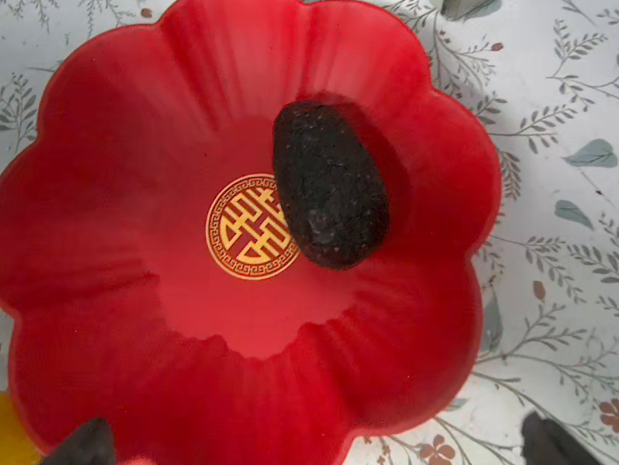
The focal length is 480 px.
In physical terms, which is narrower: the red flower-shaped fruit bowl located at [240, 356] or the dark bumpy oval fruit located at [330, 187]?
dark bumpy oval fruit
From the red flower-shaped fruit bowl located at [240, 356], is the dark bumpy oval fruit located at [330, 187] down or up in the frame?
up
